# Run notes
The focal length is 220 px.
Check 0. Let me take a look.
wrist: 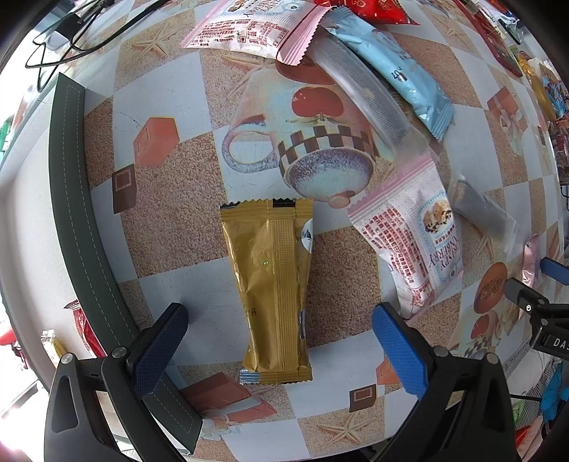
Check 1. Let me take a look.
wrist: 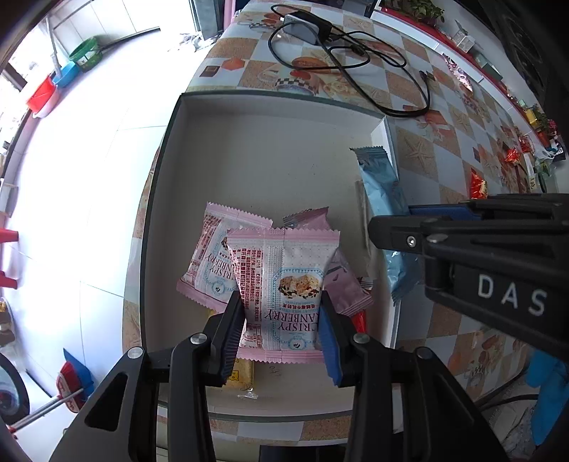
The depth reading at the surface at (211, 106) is 180 mm.
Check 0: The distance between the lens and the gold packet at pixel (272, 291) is 95 mm.
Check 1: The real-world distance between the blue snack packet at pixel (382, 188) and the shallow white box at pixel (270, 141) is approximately 127 mm.
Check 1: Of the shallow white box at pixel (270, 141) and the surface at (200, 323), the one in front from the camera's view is the surface at (200, 323).
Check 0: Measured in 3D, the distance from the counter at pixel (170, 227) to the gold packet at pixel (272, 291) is 59 mm.
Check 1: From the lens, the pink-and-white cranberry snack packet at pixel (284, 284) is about 105 mm away.
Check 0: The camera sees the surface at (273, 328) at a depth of 97 mm.
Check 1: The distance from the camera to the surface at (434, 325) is 195 mm.
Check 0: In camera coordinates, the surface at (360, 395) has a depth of 116 mm.
